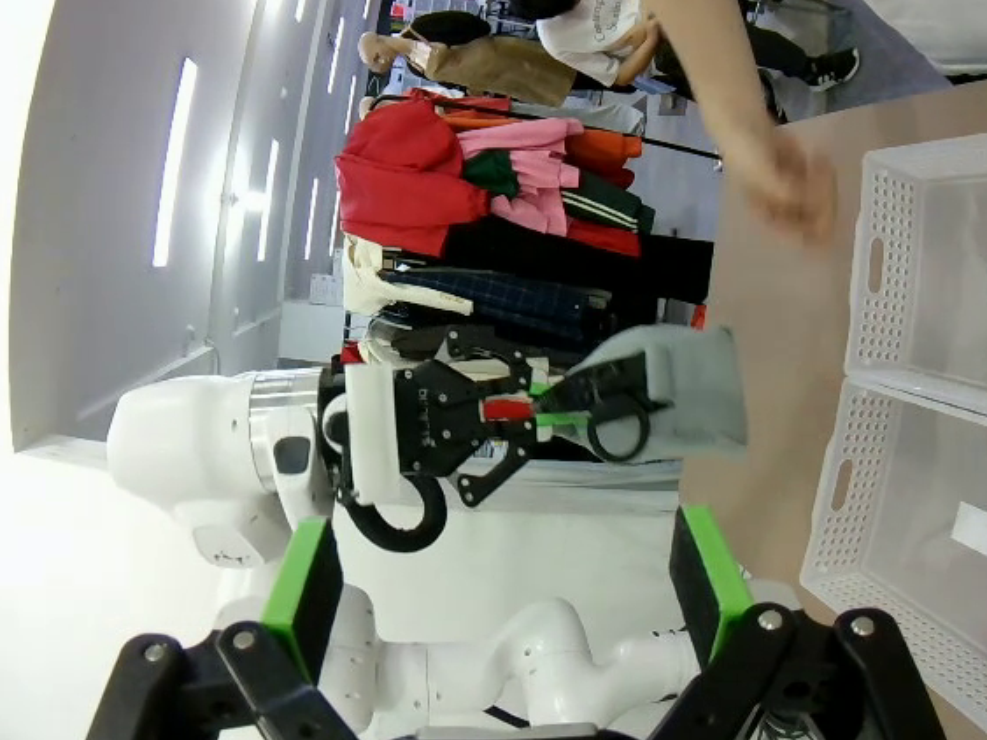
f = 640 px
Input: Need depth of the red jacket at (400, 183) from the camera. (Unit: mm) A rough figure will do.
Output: About 1778 mm
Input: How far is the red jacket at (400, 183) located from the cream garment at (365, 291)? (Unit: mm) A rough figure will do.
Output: About 372 mm
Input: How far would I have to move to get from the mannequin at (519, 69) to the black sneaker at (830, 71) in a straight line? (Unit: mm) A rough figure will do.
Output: About 1554 mm
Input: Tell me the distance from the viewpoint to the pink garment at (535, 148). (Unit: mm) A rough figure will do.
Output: About 1791 mm
